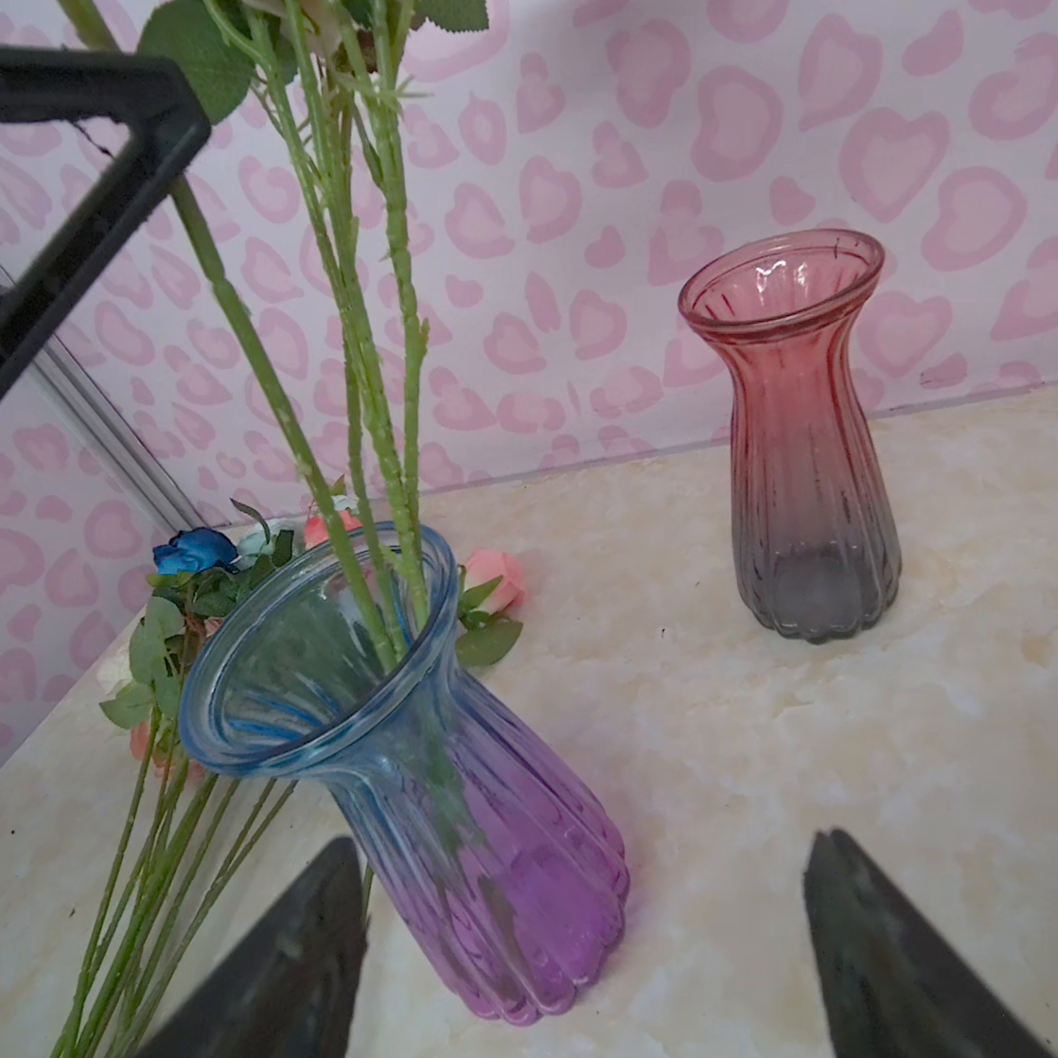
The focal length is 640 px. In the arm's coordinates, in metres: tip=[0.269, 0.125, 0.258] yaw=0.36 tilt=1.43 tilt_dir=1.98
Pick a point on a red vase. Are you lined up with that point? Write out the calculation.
Red vase: pixel (799, 449)
Going straight down, the gripper lands: below the image
Offset right in the image ≈ 0.088 m
Offset up in the image ≈ 0.246 m
Image right, in the arm's axes = (cos(yaw), sin(yaw)) = (cos(0.36), sin(0.36)) = (0.936, 0.352)
Image up, in the arm's axes = (-sin(yaw), cos(yaw)) = (-0.352, 0.936)
Move = offset right * image right + offset up * image up = 0.088 * (0.936, 0.352) + 0.246 * (-0.352, 0.936) = (-0.004, 0.261) m
New position = tip + move = (0.269, 0.125) + (-0.004, 0.261) = (0.265, 0.386) m
Length of the move = sqrt((-0.004)^2 + 0.261^2) = 0.261 m
Lined up (within 0.02 m)? 0.261 >= 0.02, so no
